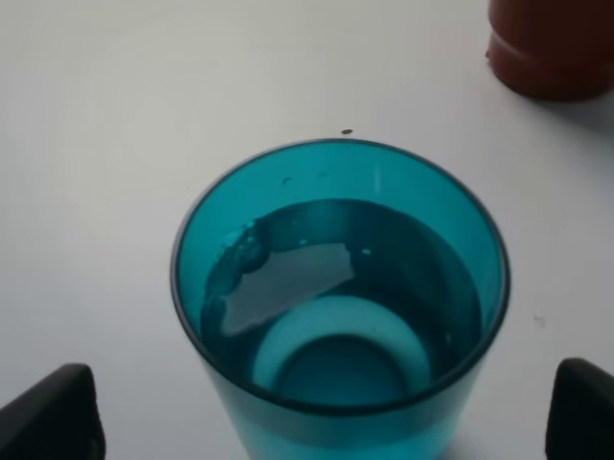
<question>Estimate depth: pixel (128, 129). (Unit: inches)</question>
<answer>Roughly 11.7 in</answer>
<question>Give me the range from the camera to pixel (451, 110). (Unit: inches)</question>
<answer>Roughly 11.8 in</answer>
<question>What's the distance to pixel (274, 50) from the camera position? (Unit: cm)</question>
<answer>Roughly 33.2 cm</answer>
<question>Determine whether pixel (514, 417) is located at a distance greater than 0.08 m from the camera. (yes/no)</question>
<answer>Yes</answer>
